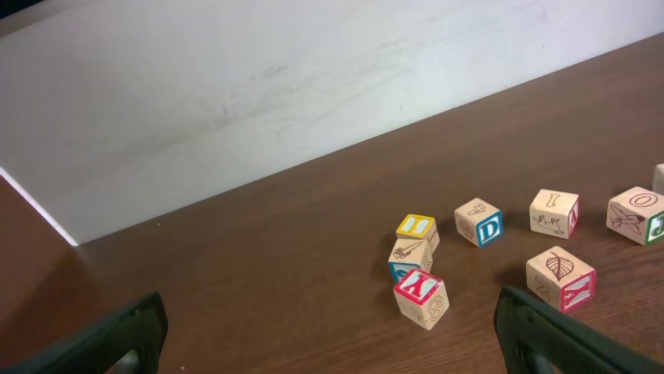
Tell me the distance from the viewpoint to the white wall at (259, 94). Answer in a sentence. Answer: Along the camera's viewing axis, the white wall at (259, 94) is 57.1 cm out.
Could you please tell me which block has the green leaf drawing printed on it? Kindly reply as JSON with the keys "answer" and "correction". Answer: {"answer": "the block with a red-colored side, near the right gripper finger", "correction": "the leaf drawing is dark reddish-brown, not green"}
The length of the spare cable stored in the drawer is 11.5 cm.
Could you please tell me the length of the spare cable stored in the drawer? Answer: The spare cable is 11.5 cm long.
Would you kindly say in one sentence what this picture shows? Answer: It shows a handful of decorated wooden blocks on a brown surface in front of a white upright surface, seen from between a gripper's dark fingers.
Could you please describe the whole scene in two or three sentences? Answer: Several wooden toy blocks with printed pictures and colored faces sit on a dark brown wood-like surface, mostly toward the right. A white, wall-like surface rises behind them. Dark gripper fingers poke in at the lower left and lower right.
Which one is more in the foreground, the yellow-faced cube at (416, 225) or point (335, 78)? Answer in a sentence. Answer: Out of the yellow-faced cube at (416, 225) and point (335, 78), closest to the camera is the yellow-faced cube at (416, 225).
